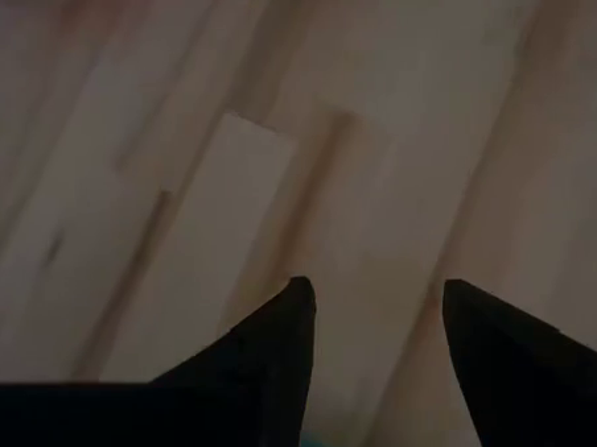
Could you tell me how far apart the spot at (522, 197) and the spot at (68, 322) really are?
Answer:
24.5 cm.
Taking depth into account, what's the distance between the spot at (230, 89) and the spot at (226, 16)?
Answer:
4.0 cm.
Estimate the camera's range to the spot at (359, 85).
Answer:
22.8 cm.
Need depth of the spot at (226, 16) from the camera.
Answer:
23.4 cm.
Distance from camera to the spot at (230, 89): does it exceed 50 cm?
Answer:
No.
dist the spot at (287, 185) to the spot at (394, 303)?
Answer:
8.4 cm.
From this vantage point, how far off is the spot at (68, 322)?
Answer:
22.7 cm.
